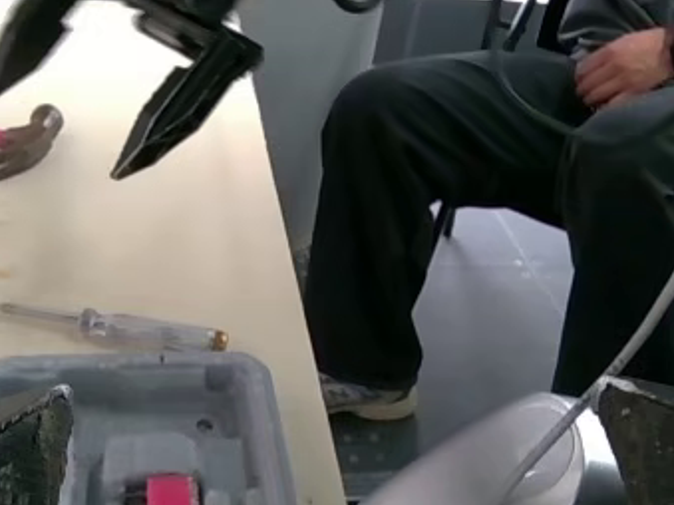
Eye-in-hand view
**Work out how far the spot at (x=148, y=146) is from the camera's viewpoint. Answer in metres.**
0.333 metres.

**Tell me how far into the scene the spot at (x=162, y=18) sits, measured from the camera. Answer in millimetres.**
333 millimetres.

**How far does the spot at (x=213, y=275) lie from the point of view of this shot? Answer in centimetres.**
39.1 centimetres.

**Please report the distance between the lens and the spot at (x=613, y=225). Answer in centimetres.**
83.4 centimetres.

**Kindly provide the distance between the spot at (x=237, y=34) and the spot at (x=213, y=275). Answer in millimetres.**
121 millimetres.

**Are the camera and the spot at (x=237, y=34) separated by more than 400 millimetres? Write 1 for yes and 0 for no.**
0

